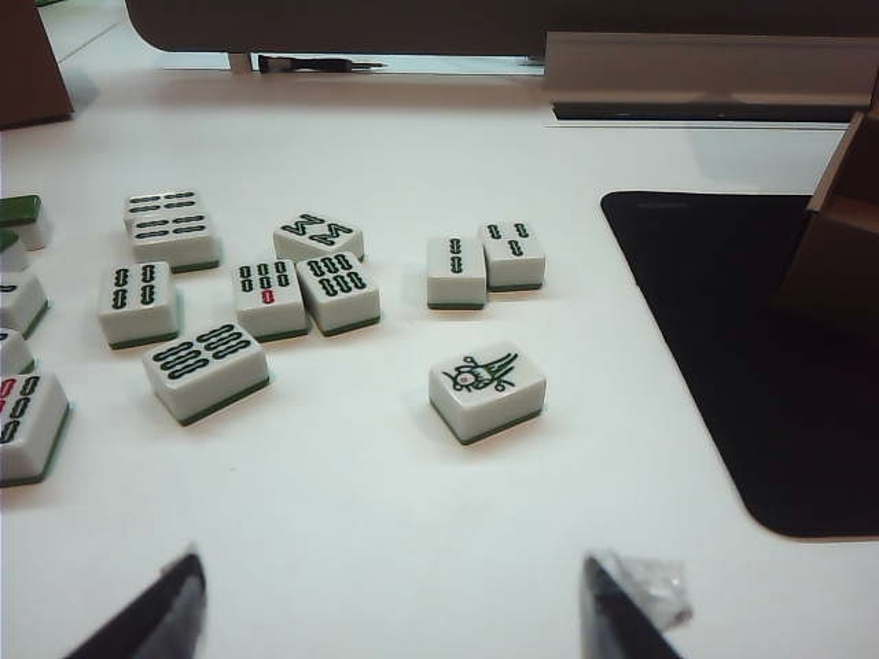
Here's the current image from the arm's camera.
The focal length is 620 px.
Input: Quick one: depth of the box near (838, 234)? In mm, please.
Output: 310 mm
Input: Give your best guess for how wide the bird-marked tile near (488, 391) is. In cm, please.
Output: 5.0 cm
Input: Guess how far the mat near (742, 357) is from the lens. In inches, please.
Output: 12.6 in
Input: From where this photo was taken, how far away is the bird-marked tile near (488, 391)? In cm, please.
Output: 26.6 cm
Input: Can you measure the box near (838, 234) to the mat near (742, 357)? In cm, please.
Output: 7.6 cm
